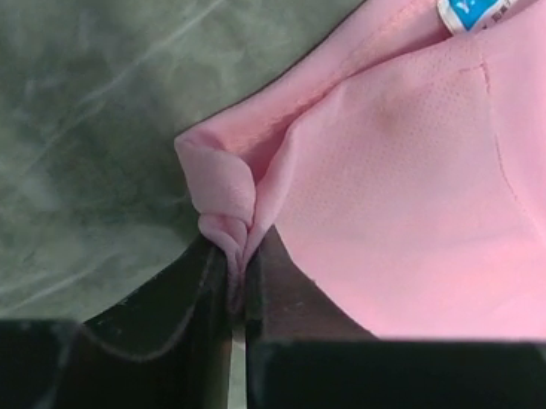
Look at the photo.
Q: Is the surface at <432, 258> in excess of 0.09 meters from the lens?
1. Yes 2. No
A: 1
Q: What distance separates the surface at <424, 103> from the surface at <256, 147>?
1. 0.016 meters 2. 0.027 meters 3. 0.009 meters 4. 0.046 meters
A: 4
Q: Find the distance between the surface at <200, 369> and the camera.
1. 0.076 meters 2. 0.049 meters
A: 1
